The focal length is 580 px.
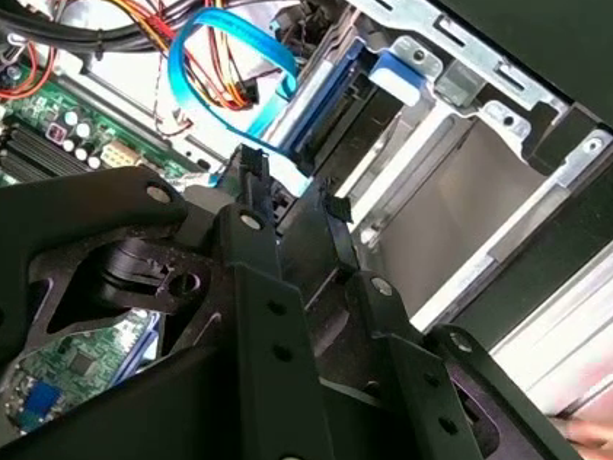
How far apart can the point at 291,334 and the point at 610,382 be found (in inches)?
16.56

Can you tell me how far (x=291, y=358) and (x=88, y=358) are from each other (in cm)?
39.2

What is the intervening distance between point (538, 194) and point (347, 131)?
0.065 metres

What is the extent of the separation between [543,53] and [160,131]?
24.4 cm

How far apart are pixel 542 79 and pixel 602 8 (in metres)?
0.023

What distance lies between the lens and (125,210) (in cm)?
9.9

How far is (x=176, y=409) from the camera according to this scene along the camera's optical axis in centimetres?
7.2

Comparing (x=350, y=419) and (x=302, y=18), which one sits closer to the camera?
(x=350, y=419)

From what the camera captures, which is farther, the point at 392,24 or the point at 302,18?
the point at 302,18

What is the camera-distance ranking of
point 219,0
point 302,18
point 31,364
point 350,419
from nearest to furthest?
1. point 350,419
2. point 219,0
3. point 302,18
4. point 31,364

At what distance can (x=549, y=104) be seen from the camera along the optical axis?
0.592 ft

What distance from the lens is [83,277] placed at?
10.0cm

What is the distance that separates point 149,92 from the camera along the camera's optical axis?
0.346 m

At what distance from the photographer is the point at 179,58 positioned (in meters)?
0.185

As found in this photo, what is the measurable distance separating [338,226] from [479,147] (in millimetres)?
184

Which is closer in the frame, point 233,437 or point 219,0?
point 233,437

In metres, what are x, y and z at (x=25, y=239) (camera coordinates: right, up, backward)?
(-0.040, -0.001, -0.079)

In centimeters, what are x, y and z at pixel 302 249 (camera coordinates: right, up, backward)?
(-0.1, -0.5, -14.9)

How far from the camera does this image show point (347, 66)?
0.200 metres

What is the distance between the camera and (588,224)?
0.622 ft

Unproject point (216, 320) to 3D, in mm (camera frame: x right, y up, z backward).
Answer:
(-15, -15, -93)

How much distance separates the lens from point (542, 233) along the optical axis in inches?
7.57

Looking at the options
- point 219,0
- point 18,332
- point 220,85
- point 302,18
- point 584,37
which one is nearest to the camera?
point 18,332
